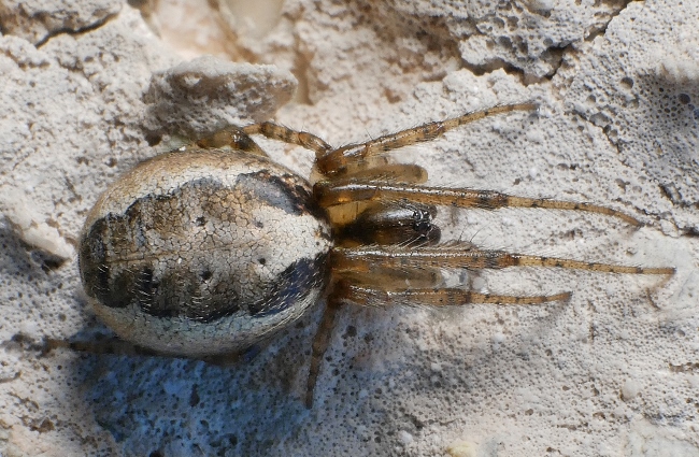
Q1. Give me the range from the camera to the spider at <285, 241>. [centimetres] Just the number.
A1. 2.6

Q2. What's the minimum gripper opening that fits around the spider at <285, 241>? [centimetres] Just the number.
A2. 0.7

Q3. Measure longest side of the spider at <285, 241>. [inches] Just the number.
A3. 0.6

